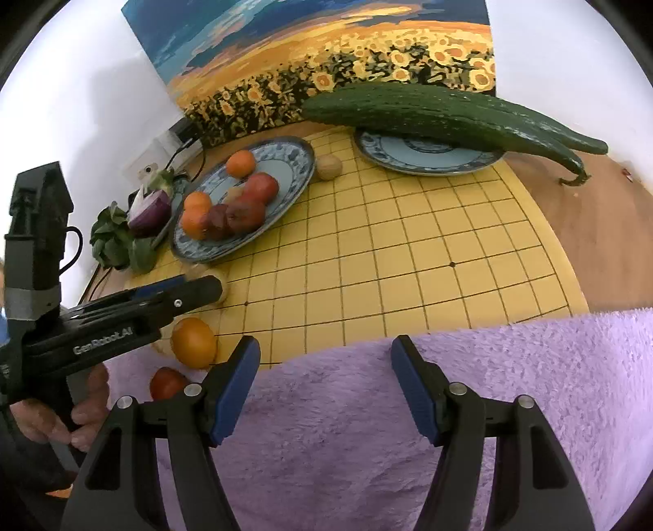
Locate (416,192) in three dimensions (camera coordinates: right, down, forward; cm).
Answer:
(6.9, -6.3, 17.9)

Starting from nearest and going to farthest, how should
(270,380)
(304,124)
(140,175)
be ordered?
(270,380)
(304,124)
(140,175)

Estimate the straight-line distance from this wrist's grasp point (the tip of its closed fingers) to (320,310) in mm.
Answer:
29

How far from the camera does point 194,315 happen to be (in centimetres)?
19.0

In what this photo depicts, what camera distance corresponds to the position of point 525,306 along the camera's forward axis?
11.1 centimetres

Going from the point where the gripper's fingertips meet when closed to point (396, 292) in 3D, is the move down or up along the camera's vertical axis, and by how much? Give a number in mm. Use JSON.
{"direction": "up", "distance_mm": 26}

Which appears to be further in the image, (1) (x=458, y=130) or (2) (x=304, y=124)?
(2) (x=304, y=124)

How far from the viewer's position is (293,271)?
6.99 inches

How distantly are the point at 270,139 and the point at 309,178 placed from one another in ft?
0.399

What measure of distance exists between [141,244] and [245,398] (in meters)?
0.255

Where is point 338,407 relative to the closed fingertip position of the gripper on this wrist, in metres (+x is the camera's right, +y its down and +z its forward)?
(0.004, 0.030, -0.017)

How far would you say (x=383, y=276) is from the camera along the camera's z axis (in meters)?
0.153

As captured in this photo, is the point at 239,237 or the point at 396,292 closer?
the point at 396,292

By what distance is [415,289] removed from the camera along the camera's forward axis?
0.464 feet

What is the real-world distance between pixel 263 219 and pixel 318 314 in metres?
0.089

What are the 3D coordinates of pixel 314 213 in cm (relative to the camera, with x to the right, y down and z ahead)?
(-1.0, -4.9, 20.1)

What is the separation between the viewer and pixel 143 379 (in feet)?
0.534

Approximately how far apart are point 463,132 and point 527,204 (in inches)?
2.96

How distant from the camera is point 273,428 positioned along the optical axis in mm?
114

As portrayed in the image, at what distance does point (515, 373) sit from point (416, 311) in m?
0.067

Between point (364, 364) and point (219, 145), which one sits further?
point (219, 145)

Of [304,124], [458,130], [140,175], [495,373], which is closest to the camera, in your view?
[495,373]

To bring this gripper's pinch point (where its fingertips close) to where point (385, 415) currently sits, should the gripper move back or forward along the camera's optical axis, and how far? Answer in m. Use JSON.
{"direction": "back", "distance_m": 0.025}

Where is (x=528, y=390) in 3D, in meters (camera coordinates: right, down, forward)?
(0.098, 0.057, 0.083)

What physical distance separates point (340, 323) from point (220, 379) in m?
0.082

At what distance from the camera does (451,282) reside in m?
0.135

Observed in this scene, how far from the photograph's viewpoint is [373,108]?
183mm
